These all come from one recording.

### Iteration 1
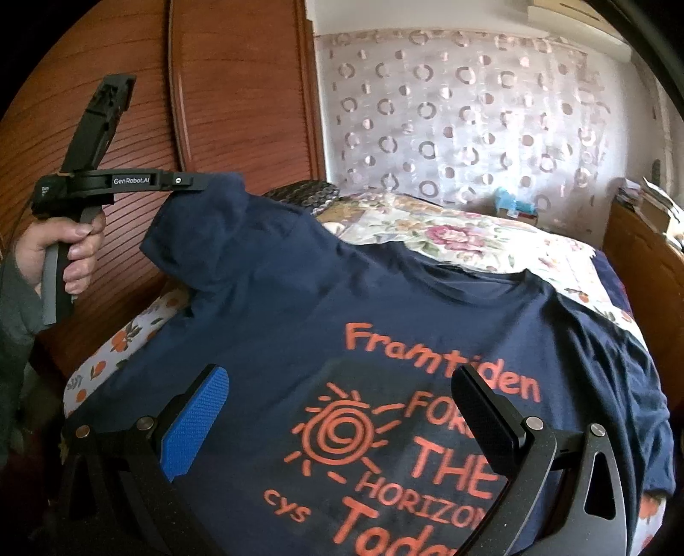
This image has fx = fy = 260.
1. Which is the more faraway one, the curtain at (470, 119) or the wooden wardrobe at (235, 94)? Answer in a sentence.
Comparing how far the curtain at (470, 119) and the wooden wardrobe at (235, 94) are from the camera, the farther is the curtain.
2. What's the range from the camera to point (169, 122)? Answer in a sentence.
The distance between the lens and point (169, 122) is 21.8 inches.

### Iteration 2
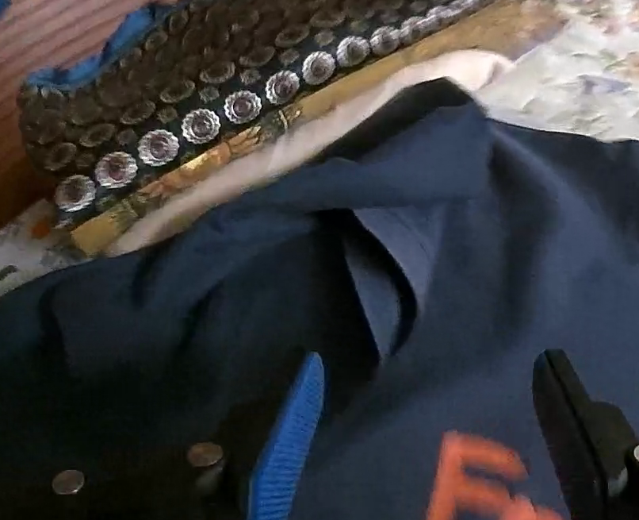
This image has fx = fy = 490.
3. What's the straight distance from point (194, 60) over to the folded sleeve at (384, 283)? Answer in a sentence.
Measured in 3D, the distance from point (194, 60) to the folded sleeve at (384, 283) is 5.7 inches.
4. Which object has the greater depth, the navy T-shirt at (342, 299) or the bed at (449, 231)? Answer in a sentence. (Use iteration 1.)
Of the navy T-shirt at (342, 299) and the bed at (449, 231), the one with the larger depth is the bed.
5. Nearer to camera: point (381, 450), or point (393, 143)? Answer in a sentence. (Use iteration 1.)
Comparing how far point (381, 450) and point (393, 143) are from the camera, the nearer is point (381, 450).

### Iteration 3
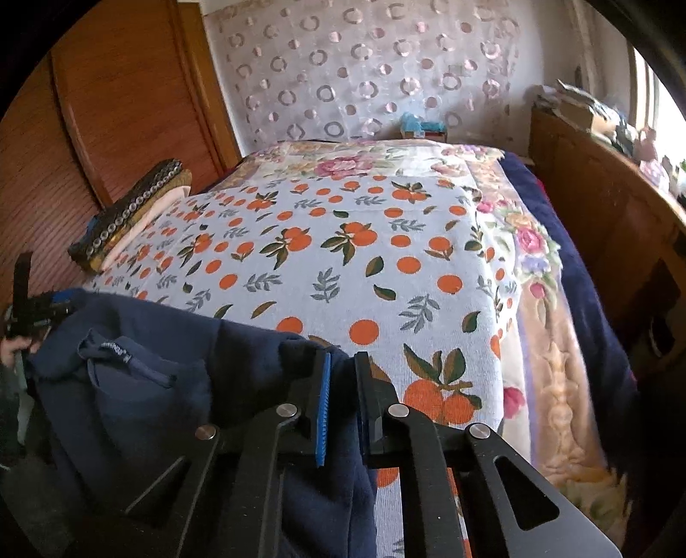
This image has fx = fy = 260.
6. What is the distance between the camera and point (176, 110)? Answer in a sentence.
The camera depth at point (176, 110) is 30.9 inches.
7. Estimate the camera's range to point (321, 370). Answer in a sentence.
In this image, the depth of point (321, 370) is roughly 3.9 inches.
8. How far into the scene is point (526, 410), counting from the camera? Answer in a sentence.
From the lens, point (526, 410) is about 11.3 inches away.

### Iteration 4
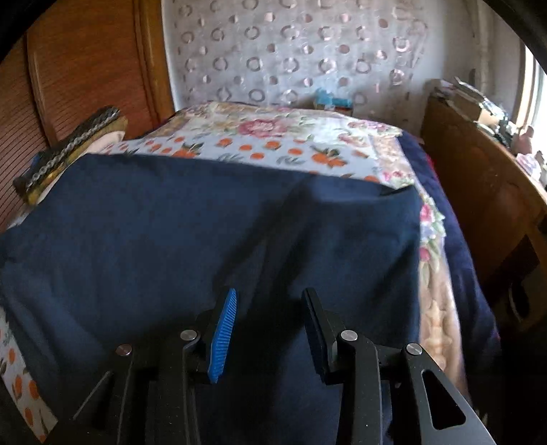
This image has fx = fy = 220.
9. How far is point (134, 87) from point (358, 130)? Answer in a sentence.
Taking depth into account, point (134, 87) and point (358, 130) are 45.8 inches apart.

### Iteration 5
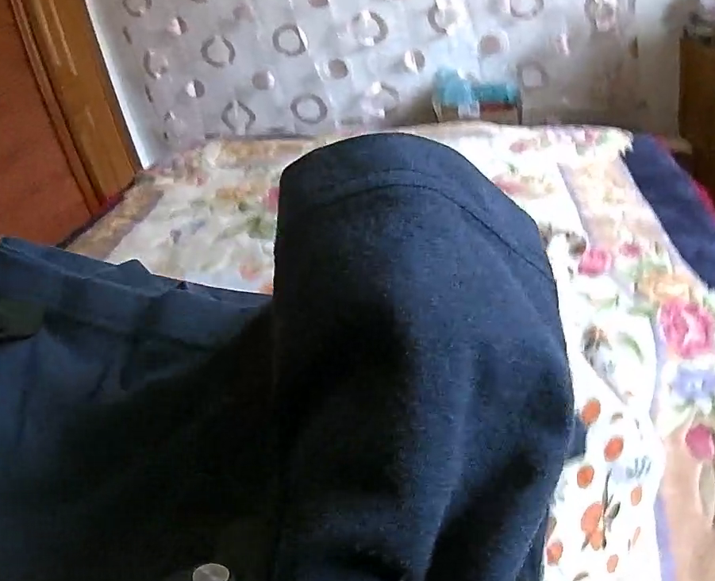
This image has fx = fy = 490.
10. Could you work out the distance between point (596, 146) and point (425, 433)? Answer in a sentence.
The distance separating point (596, 146) and point (425, 433) is roughly 47.1 inches.
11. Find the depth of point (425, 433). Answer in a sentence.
The distance between the lens and point (425, 433) is 3.0 inches.
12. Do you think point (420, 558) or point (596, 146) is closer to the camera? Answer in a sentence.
In this photo, of point (420, 558) and point (596, 146), the one closer to the camera is point (420, 558).
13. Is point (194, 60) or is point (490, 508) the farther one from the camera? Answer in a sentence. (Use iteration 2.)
Of point (194, 60) and point (490, 508), the one sitting further away is point (194, 60).
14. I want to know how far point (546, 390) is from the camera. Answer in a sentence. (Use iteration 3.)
The z-distance from the camera to point (546, 390) is 11.8 inches.
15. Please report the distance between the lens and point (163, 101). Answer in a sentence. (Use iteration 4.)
Point (163, 101) appears at a camera distance of 67.8 inches.
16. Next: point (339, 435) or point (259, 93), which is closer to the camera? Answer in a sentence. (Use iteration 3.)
Measured from the camera, the closer of point (339, 435) and point (259, 93) is point (339, 435).
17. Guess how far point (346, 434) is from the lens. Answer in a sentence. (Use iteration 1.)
The camera depth at point (346, 434) is 6.8 inches.
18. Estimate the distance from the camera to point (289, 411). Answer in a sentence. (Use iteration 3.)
The distance from the camera to point (289, 411) is 3.0 inches.
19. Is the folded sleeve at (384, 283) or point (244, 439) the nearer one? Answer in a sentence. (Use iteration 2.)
Of the two, the folded sleeve at (384, 283) and point (244, 439), the one nearest the camera is point (244, 439).
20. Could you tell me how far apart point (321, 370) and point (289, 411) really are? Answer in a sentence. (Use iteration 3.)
The distance separating point (321, 370) and point (289, 411) is roughly 1.1 inches.
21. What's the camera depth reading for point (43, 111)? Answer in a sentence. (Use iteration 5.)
Relative to the camera, point (43, 111) sits at a depth of 41.0 inches.
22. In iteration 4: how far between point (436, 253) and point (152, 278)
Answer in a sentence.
A string stretched from point (436, 253) to point (152, 278) would measure 24.2 inches.
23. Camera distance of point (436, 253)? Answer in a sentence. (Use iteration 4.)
Point (436, 253) appears at a camera distance of 18.7 inches.
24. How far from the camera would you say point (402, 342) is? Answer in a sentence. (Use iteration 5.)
The camera is separated from point (402, 342) by 3.2 inches.
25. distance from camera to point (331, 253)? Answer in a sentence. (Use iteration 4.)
Point (331, 253) is at a depth of 5.3 inches.
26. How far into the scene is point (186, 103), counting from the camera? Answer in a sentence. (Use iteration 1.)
The camera is separated from point (186, 103) by 21.7 inches.
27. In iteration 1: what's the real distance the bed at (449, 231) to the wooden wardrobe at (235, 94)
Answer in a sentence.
distance from the bed at (449, 231) to the wooden wardrobe at (235, 94) is roughly 38.4 inches
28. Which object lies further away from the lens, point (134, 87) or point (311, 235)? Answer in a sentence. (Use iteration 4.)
Of point (134, 87) and point (311, 235), the one sitting further away is point (134, 87).
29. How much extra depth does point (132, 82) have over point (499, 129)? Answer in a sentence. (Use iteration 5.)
Relative to the camera, point (132, 82) is deeper than point (499, 129) by 29.8 inches.
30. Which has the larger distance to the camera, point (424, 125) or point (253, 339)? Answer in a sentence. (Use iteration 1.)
Comparing how far point (424, 125) and point (253, 339) are from the camera, the farther is point (424, 125).
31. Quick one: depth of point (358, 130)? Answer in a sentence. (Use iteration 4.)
The estimated depth of point (358, 130) from the camera is 39.2 inches.
